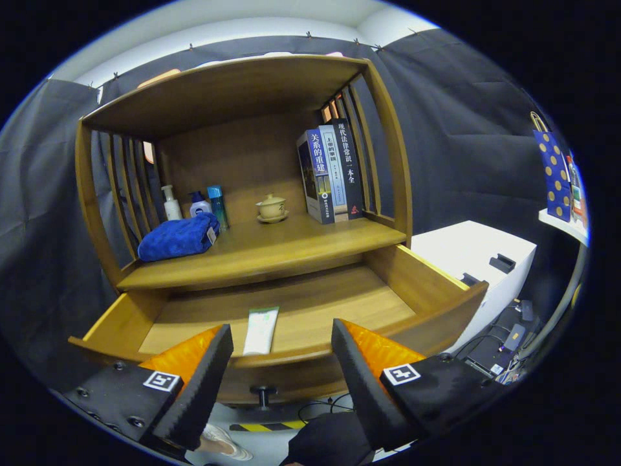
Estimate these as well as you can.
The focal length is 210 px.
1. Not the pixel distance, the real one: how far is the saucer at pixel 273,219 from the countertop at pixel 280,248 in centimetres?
22
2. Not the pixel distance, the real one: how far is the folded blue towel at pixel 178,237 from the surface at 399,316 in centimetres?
47
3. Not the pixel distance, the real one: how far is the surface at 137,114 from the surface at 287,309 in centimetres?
64
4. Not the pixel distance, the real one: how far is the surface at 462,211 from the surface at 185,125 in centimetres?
149
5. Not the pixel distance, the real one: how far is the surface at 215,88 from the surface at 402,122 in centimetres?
116
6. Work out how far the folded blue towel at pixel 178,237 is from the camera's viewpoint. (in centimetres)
40
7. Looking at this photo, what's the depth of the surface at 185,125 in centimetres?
53
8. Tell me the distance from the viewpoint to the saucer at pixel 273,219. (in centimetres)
61
